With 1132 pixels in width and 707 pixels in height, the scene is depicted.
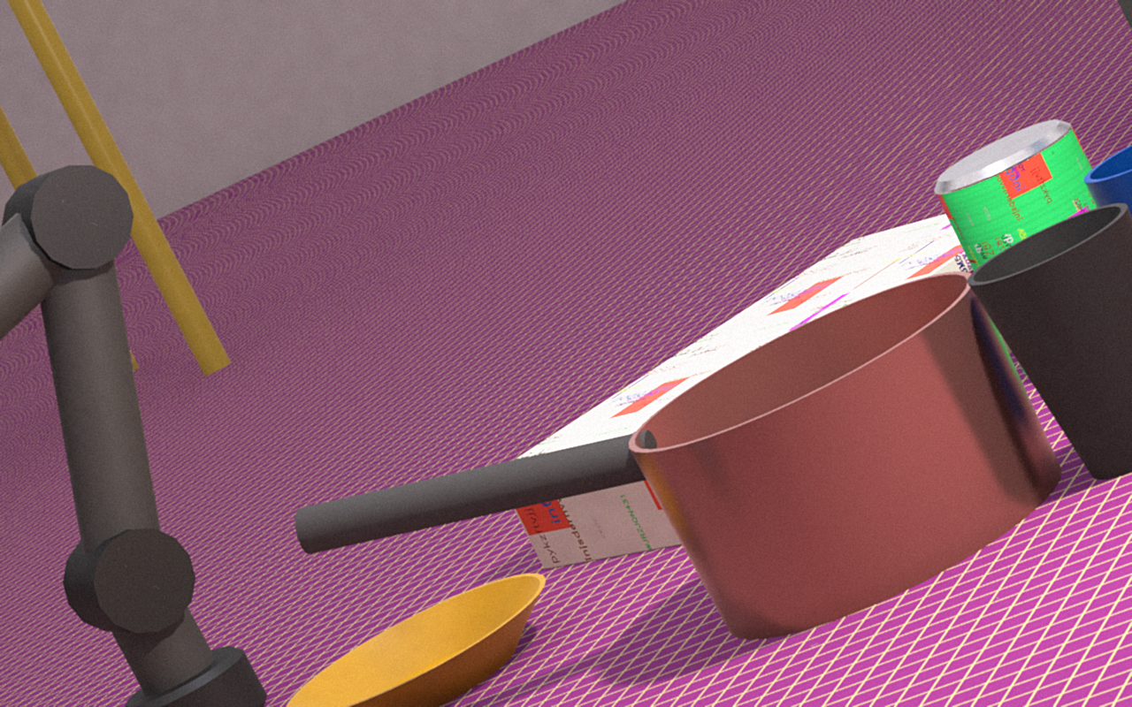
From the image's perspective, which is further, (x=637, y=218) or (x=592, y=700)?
(x=637, y=218)

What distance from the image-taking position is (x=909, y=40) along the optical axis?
348.7 centimetres

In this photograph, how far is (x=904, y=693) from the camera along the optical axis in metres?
1.507

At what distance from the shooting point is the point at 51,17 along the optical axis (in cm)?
589.3

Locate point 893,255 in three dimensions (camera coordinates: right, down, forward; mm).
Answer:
(176, -52, 2087)

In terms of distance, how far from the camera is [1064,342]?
164.2 centimetres

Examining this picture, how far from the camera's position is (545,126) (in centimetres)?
436.2

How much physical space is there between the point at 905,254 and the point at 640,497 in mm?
221

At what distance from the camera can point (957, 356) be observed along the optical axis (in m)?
1.663

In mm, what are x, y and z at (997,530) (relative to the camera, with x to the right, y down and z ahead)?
(184, 76, 1662)

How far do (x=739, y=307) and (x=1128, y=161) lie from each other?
2.532ft

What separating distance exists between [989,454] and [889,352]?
66mm

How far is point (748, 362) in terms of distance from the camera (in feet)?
5.907

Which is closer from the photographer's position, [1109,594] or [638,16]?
[1109,594]

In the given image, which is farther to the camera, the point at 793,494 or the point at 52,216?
the point at 52,216

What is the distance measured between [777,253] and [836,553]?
1.053 metres

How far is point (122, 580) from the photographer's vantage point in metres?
2.032
